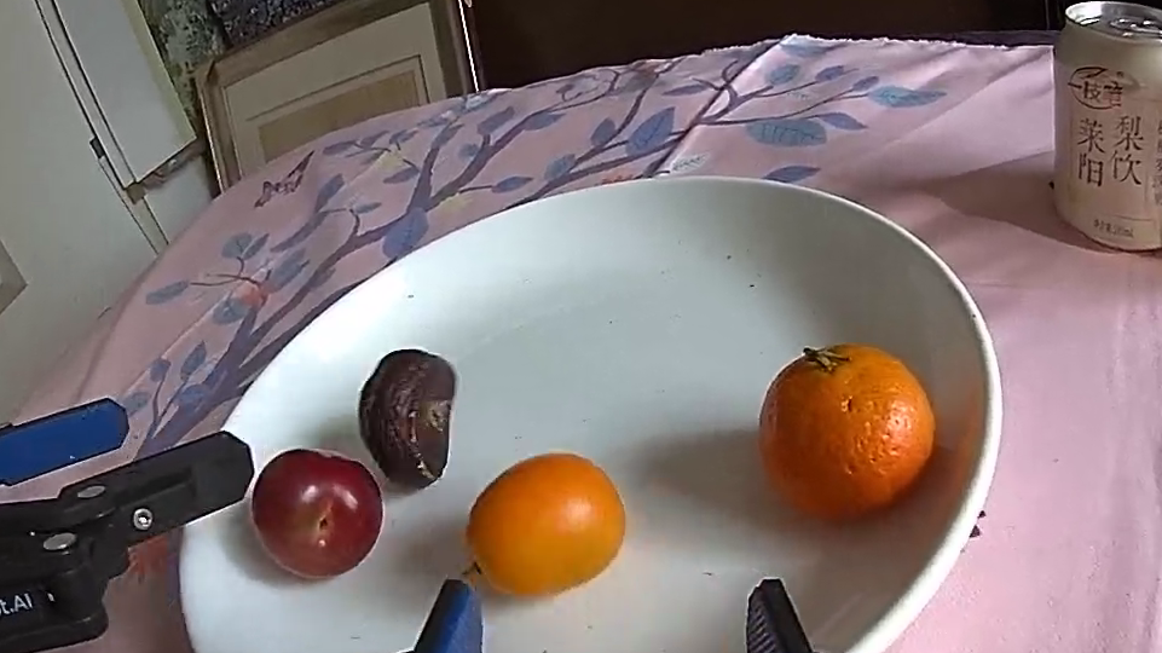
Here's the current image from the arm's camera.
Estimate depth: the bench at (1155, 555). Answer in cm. I'd say 15.6 centimetres.
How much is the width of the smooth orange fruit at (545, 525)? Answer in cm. Looks like 4.1 centimetres.
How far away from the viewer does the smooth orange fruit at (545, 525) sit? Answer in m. It's about 0.182 metres away.
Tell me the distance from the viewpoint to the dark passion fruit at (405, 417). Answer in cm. That's 22.3 centimetres.
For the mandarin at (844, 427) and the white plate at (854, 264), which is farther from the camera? That would be the white plate.
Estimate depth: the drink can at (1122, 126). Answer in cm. 21.2 centimetres.
